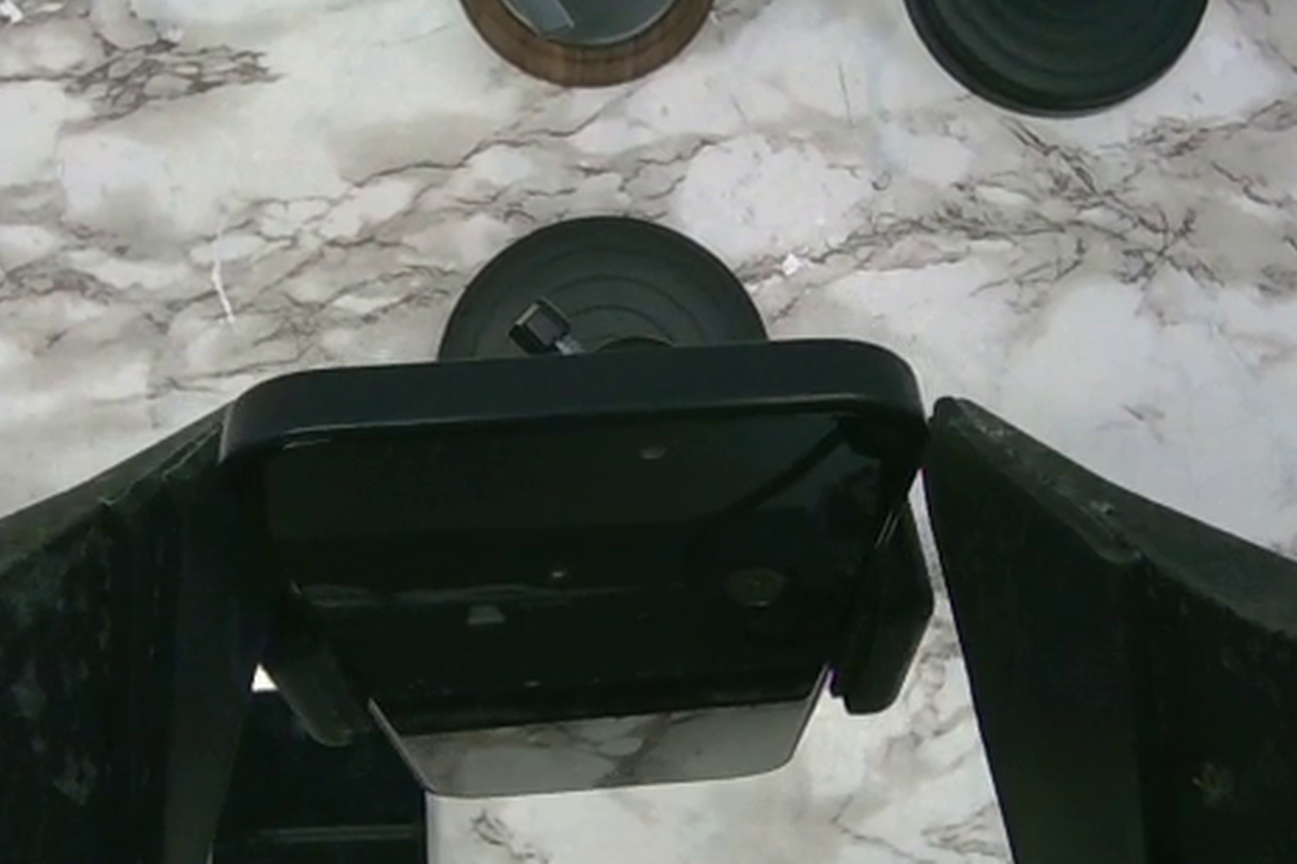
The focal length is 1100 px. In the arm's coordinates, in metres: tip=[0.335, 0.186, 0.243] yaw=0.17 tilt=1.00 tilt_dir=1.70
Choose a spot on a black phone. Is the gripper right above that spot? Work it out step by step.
Black phone: pixel (585, 571)
Where the gripper would land: (603, 431)
Error right in the image ≈ -0.003 m
Error up in the image ≈ -0.017 m
Image right, in the arm's axes = (cos(yaw), sin(yaw)) = (cos(0.17), sin(0.17)) = (0.986, 0.169)
Image up, in the arm's axes = (-sin(yaw), cos(yaw)) = (-0.169, 0.986)
Move = error right × image right + error up × image up = -0.003 × (0.986, 0.169) + (-0.017) × (-0.169, 0.986) = (0.000, -0.017) m
New position = tip + move = (0.335, 0.186) + (0.000, -0.017) = (0.335, 0.169) m
Length of the move = √(0.000² + (-0.017)²) = 0.017 m
Lined up (within 0.02 m)? 0.017 < 0.02, so yes
